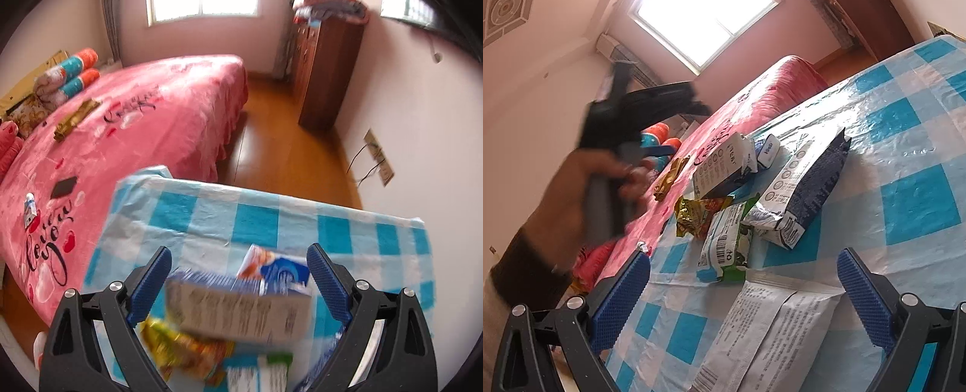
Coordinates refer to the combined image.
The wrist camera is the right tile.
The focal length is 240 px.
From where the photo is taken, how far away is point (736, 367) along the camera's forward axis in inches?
5.09

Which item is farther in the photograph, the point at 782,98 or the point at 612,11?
the point at 612,11

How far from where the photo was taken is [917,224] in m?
0.117

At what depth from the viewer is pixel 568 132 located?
231.4cm

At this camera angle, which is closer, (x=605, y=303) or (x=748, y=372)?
(x=605, y=303)

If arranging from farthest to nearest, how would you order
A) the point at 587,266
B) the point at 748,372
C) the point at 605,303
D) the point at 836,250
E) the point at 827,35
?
the point at 827,35, the point at 587,266, the point at 836,250, the point at 748,372, the point at 605,303

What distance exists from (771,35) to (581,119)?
8.097 ft

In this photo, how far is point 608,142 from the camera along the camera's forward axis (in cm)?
21.9

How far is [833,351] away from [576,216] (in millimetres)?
218

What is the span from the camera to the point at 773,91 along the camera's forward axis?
41.18 inches

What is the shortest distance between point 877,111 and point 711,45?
9.627 feet

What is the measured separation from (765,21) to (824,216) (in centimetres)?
264.3

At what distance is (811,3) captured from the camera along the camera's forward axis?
1.662 metres

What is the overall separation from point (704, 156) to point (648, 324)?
89.9 cm

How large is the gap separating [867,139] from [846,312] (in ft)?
0.555

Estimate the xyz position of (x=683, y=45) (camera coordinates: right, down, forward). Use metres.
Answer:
(-0.576, -1.963, 2.600)

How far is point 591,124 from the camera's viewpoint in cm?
18.8

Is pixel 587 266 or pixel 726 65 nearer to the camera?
pixel 587 266

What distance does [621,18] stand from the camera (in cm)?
232.5

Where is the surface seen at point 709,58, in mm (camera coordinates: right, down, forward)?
(-214, -1713, 2577)

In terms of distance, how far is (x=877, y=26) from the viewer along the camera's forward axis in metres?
0.908

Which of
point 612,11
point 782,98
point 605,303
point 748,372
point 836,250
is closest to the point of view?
point 605,303

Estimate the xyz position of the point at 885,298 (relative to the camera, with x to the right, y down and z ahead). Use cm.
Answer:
(5.6, 3.7, 6.4)
